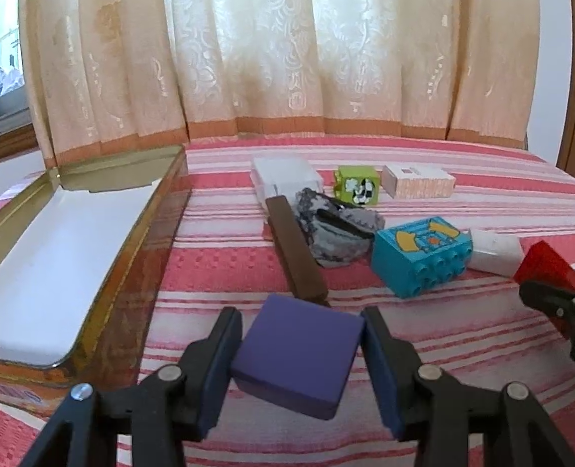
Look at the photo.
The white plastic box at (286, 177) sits 26 cm from the camera.
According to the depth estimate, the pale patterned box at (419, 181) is 31 cm from the camera.
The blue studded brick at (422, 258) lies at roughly 18 cm from the camera.
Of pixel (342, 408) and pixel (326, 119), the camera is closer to pixel (342, 408).
